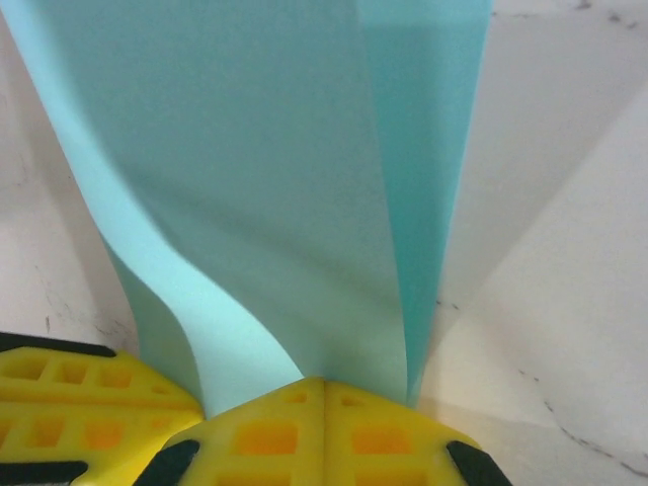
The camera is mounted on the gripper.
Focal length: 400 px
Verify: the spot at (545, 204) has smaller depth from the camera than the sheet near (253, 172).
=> Yep.
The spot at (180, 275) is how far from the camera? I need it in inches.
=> It's about 4.6 inches away.
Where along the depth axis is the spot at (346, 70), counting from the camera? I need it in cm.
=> Approximately 7.5 centimeters.
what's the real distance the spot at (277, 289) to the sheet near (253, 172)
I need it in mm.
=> I'd say 28 millimeters.
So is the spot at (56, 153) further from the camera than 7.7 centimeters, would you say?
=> Yep.
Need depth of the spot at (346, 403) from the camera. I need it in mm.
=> I'd estimate 78 millimeters.
